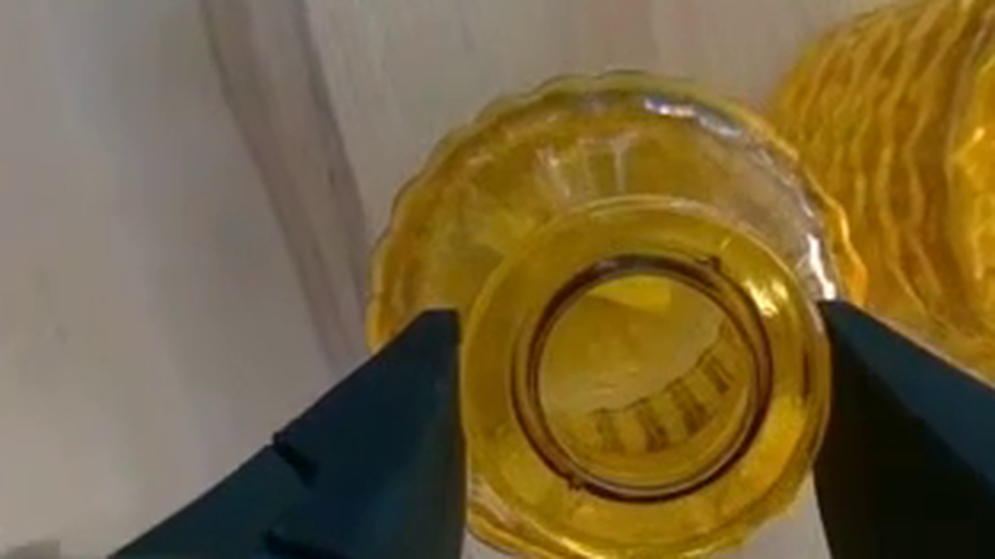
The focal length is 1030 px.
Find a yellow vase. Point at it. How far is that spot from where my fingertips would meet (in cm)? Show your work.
Where the fingertips would meet: pixel (638, 355), depth ≈ 10.9 cm
Yellow vase: pixel (615, 223), depth ≈ 10.6 cm
Ahead = object depth − fingertip depth = 10.6 − 10.9 = -0.3 cm
Right of the fingertips ≈ -0.3 cm
Down from the fingertips ≈ -1.4 cm
Straight-line distance = √(ahead² + right² + down²) = √((-0.3)² + (-0.3)² + (-1.4)²) = 1.5 cm
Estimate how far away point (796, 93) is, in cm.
19.2
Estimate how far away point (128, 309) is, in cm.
22.8
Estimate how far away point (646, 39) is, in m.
0.199
